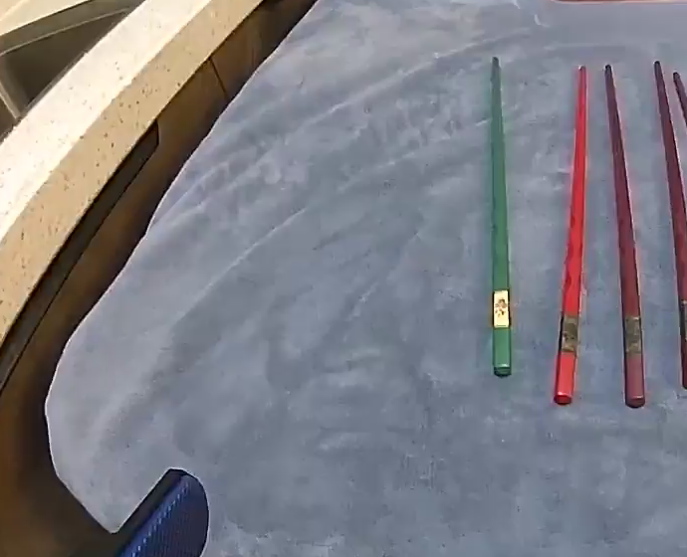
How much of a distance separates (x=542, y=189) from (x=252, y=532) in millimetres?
218

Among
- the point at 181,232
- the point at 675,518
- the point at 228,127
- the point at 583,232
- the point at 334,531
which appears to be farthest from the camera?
the point at 228,127

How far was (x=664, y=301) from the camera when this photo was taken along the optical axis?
24.0 centimetres

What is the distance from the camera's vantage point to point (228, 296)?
1.038ft

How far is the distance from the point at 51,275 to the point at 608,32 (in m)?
0.418

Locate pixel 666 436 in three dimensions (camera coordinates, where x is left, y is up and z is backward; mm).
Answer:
(-120, -60, -203)

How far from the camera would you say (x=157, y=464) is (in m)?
0.266

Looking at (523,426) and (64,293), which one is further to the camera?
(64,293)

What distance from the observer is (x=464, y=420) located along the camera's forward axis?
236 millimetres

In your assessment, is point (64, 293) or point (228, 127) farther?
point (228, 127)

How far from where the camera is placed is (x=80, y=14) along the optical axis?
659 millimetres

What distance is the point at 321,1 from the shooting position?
0.555 metres

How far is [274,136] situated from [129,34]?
0.208m

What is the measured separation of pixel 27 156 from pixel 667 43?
0.456m

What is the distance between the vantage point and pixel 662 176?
286 millimetres

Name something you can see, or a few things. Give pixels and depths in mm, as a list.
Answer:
- blue cloth (351, 440): 246 mm

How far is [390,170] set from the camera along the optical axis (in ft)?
1.129

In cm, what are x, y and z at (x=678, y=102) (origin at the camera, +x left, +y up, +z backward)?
(-19.9, 10.9, -32.0)
